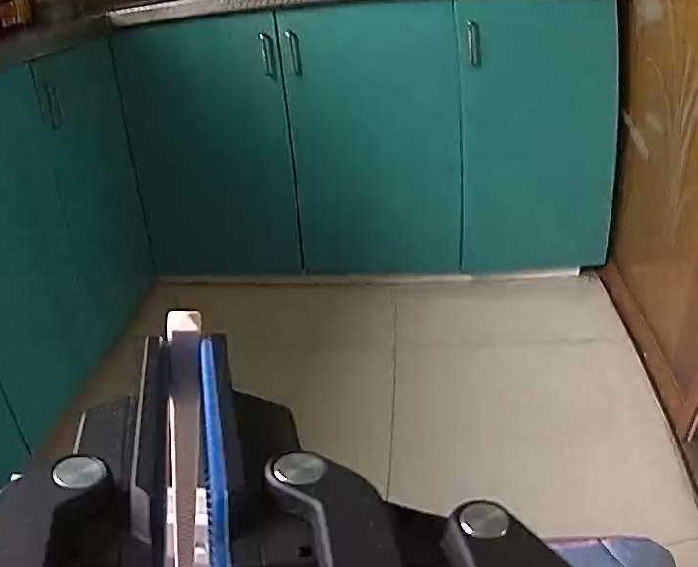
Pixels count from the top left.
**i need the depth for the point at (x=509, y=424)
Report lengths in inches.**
About 46.5 inches

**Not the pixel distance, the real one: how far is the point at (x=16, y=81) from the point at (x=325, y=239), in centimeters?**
About 87.8 centimeters

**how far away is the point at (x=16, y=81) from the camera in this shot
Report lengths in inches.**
About 36.8 inches

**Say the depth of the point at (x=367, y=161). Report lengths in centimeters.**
About 146.1 centimeters

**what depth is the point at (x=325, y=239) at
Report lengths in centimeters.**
About 157.6 centimeters

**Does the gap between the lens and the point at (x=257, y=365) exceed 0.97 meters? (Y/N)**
Y

